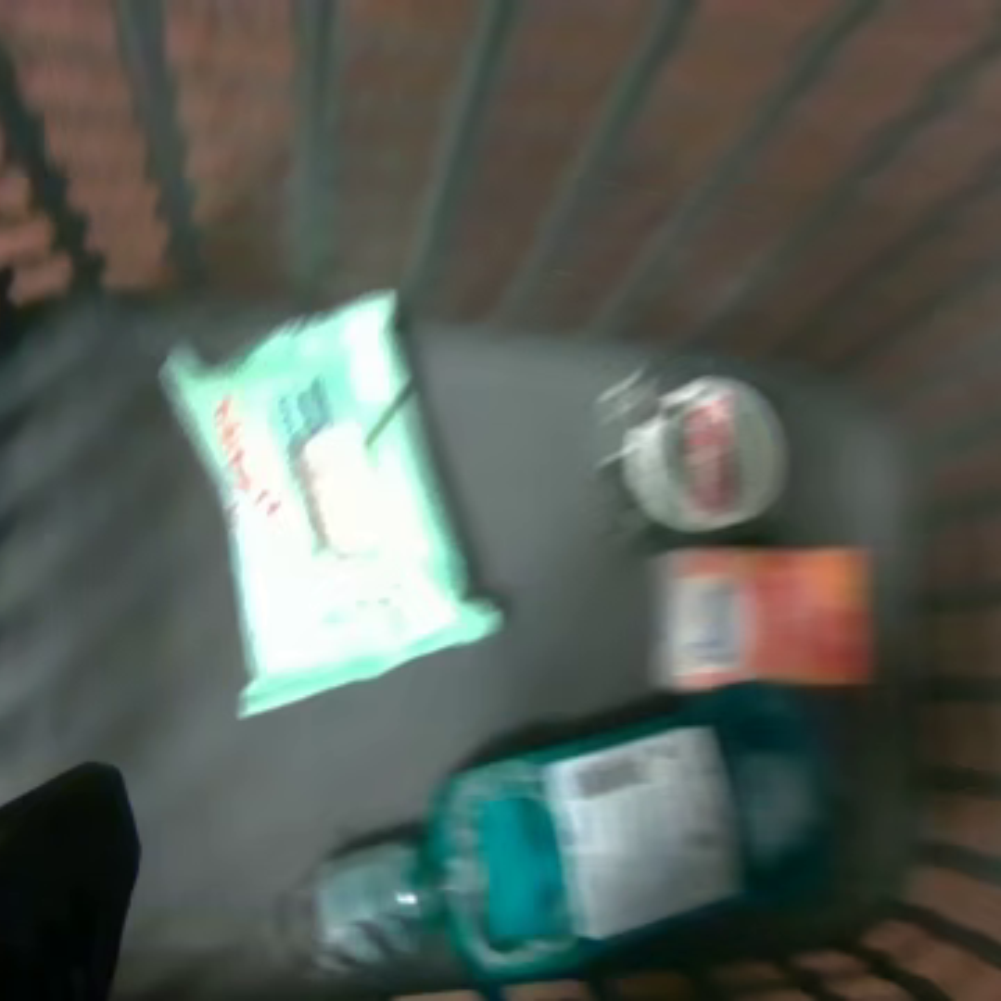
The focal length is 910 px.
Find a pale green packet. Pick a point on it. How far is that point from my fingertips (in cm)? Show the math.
Where the fingertips would meet: pixel (574, 821), depth ≈ 9.5 cm
Pale green packet: pixel (304, 426), depth ≈ 32.8 cm
Forward = object depth - fingertip depth = 32.8 - 9.5 = 23.3 cm
Right of the fingertips ≈ -10.0 cm
Down from the fingertips ≈ -6.1 cm
Straight-line distance = √(forward² + right² + down²) = √(23.3² + (-10.0)² + (-6.1)²) = 26.1 cm
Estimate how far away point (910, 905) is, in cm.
34.4
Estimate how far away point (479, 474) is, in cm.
34.6
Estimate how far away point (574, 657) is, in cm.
34.4
